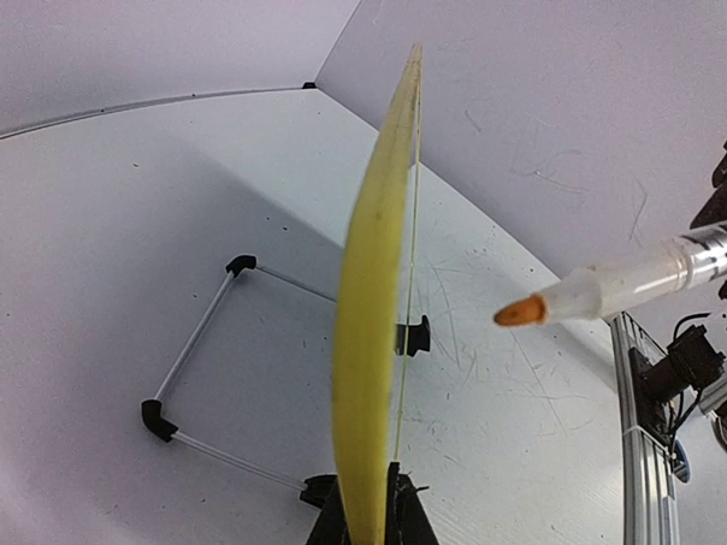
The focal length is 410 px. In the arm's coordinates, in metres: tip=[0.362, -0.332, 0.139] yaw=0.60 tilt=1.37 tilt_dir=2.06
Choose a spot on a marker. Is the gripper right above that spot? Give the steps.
Marker: at (595, 291)
Going straight down, the gripper lands at: (376, 488)
Error right in the image ≈ -0.005 m, after correcting for the viewing angle (in raw pixels, the point is right of the landing spot)
Error up in the image ≈ -0.002 m
Image right, in the arm's axes = (cos(yaw), sin(yaw)) = (cos(0.60), sin(0.60)) = (0.825, 0.565)
Image up, in the arm's axes = (-sin(yaw), cos(yaw)) = (-0.565, 0.825)
Move = error right · image right + error up · image up = -0.005 · (0.825, 0.565) + (-0.002) · (-0.565, 0.825) = (-0.003, -0.004) m
Target = tip + move = (0.362, -0.332) + (-0.003, -0.004) = (0.359, -0.336) m
Length of the move = √((-0.003)² + (-0.004)²) = 0.005 m
Lined up (within 0.02 m)? 0.005 < 0.02, so yes
